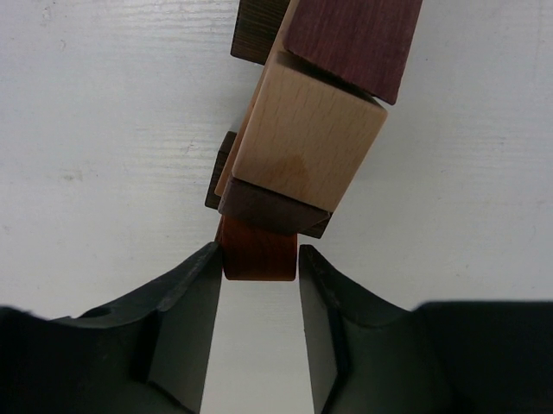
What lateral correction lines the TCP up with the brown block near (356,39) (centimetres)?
2.5 right
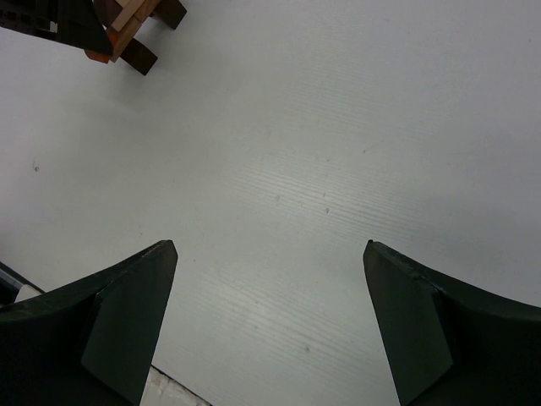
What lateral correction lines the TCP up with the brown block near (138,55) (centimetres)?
16.2 left
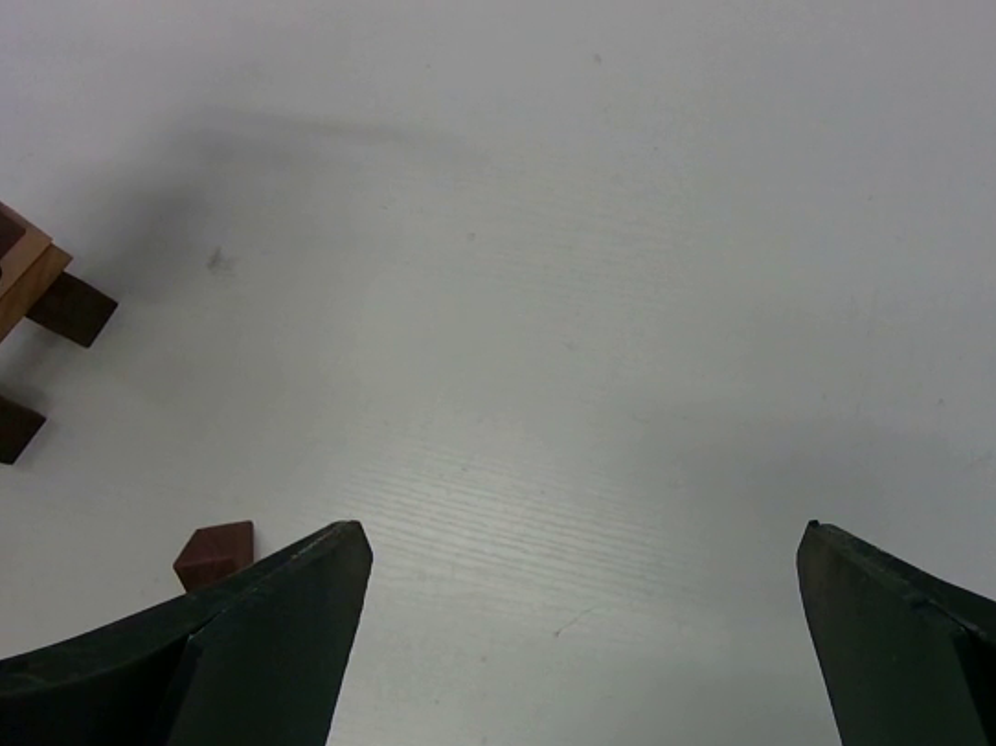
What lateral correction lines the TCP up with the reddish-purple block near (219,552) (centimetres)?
16.8 left
